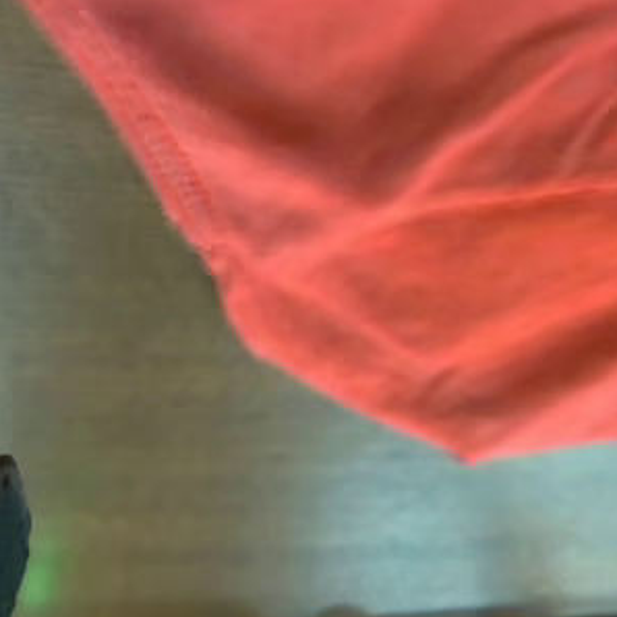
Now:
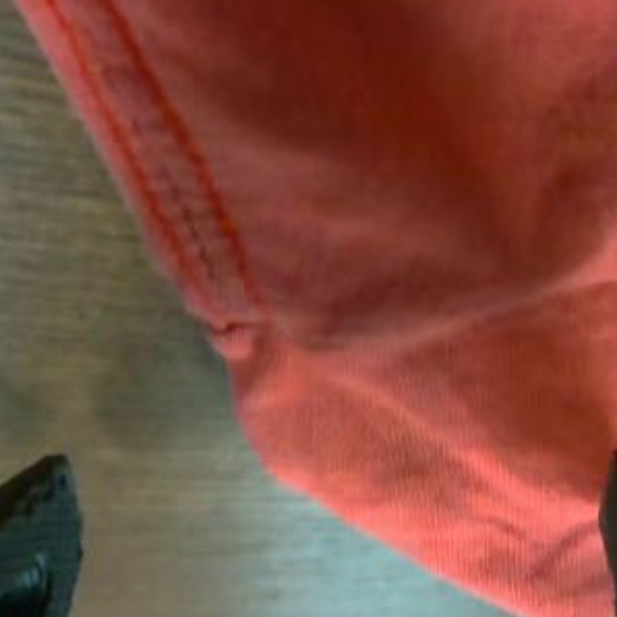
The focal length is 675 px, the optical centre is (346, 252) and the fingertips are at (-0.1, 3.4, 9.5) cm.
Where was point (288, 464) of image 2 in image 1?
[258, 338]
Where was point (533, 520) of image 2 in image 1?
[412, 368]
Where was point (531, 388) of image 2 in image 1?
[393, 281]
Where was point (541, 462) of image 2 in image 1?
[409, 329]
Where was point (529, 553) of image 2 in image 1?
[413, 390]
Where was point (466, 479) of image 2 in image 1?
[367, 343]
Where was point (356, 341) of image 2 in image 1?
[283, 254]
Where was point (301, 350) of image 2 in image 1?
[253, 261]
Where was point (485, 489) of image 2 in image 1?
[380, 349]
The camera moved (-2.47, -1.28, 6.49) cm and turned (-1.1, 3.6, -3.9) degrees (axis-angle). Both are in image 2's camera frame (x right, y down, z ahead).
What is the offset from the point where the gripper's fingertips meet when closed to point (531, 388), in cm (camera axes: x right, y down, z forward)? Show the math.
Same point in image 1: (393, 281)
Lens distortion: small
Without the rotation = (393, 281) rotated by (1.1, -3.6, 3.9) degrees = (349, 270)
Parallax in x = 349 - 531 = -182 px
Pixels from centre = 349 - 346 = 3 px
Depth = (focal length · move right - pixels from centre · move ahead) / parallax = (675 · (-2.47) - 3 · 6.49) / (-182) = (-1667.25 - 19.47) / (-182) = -1686.72 / (-182) = 9.3 cm
Right of the camera = (x - centre x) · depth / focal length = (531 - 346) · 9.3 / 675 = 2.5 cm
Down from the camera = (y - centre y) · depth / focal length = (388 - 252) · 9.3 / 675 = 1.9 cm
Offset = (right, down, depth) - fingertips = (2.5, 1.9, 9.3) - (-0.1, 3.4, 9.5) = (2.6, -1.5, -0.2) cm
Is that point where the fingertips would close? maybe
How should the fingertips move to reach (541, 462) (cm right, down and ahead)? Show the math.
Same point in image 1: (409, 329)
Lens distortion: small
Without the rotation = (409, 329) rotated by (1.1, -3.6, 3.9) degrees = (361, 318)
Parallax in x = 361 - 541 = -180 px
Pixels from centre = 361 - 346 = 15 px
Depth = (focal length · move right - pixels from centre · move ahead) / parallax = (675 · (-2.47) - 15 · 6.49) / (-180) = (-1667.25 - 97.35) / (-180) = -1764.6 / (-180) = 9.8 cm
Right of the camera = (x - centre x) · depth / focal length = (541 - 346) · 9.8 / 675 = 2.8 cm
Down from the camera = (y - centre y) · depth / focal length = (462 - 252) · 9.8 / 675 = 3.0 cm
Offset = (right, down, depth) - fingertips = (2.8, 3.0, 9.8) - (-0.1, 3.4, 9.5) = (2.9, -0.4, 0.3) cm
Is that point where the fingertips would close? maybe
